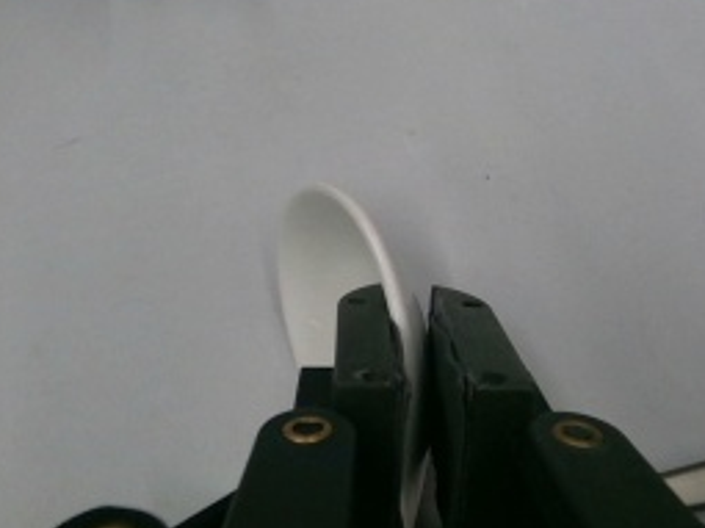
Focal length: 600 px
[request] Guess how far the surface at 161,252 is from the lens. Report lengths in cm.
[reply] Depth: 13.7 cm.
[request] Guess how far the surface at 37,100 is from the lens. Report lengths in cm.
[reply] Depth: 16.2 cm.
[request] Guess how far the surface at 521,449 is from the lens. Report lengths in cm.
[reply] Depth: 6.9 cm.
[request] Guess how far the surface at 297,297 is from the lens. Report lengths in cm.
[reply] Depth: 11.5 cm.
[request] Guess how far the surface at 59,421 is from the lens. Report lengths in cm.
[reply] Depth: 12.1 cm.
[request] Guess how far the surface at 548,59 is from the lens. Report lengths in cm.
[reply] Depth: 15.5 cm.
